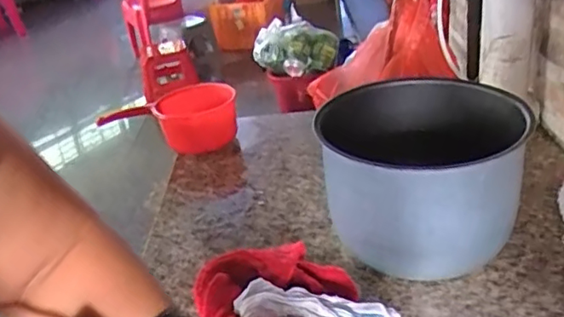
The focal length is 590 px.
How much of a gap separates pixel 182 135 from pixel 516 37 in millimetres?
539

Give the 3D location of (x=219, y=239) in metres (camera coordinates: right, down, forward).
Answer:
(-0.082, 0.107, 0.770)

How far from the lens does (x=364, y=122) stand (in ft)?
2.652

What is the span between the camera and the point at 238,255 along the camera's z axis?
2.184ft

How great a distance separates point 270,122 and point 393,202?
21.37 inches

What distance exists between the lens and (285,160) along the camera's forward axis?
927 mm

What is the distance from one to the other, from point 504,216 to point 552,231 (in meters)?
0.131

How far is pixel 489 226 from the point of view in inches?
23.90

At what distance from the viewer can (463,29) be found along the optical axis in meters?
1.342

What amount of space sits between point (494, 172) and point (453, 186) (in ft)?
0.130

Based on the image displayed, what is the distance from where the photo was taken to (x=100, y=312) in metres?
0.345

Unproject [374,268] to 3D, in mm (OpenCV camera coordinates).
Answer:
(104, 123, 657)

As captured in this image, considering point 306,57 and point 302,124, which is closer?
point 302,124

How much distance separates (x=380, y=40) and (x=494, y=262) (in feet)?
2.044

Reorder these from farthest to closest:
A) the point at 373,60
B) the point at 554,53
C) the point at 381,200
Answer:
1. the point at 373,60
2. the point at 554,53
3. the point at 381,200

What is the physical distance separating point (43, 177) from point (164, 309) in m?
0.107

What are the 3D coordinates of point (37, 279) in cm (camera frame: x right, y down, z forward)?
(-14.4, 7.1, 34.6)

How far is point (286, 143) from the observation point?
100.7 centimetres

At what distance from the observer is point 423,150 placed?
76.3cm

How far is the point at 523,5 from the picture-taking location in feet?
2.807

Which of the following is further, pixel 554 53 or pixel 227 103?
pixel 227 103

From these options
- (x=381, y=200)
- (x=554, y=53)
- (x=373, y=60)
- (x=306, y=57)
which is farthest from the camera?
(x=306, y=57)

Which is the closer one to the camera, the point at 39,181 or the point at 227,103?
the point at 39,181
